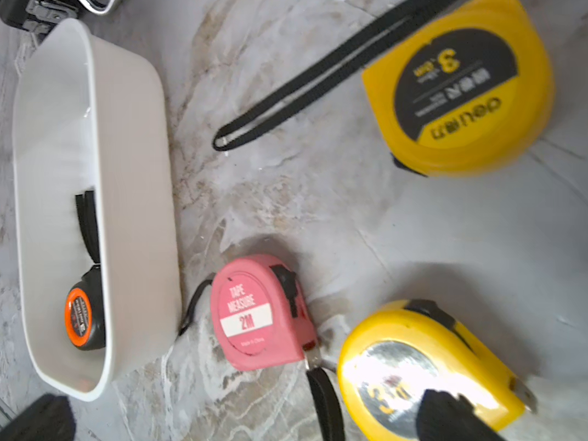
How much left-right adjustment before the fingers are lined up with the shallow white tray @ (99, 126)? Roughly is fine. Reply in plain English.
Something like 4 inches left.

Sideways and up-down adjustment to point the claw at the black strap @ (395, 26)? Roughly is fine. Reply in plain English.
Needs 3 inches right and 3 inches up to point at the black strap @ (395, 26).

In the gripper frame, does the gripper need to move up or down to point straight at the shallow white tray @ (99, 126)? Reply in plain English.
In the tool frame, pointing straight at the shallow white tray @ (99, 126) requires the gripper to move up.

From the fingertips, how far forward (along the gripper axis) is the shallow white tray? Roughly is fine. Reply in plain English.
6 inches more.

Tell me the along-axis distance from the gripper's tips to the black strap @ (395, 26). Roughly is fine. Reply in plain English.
Looks like 5 inches.

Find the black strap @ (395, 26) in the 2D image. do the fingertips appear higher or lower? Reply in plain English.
The fingertips are lower in the 2D image.

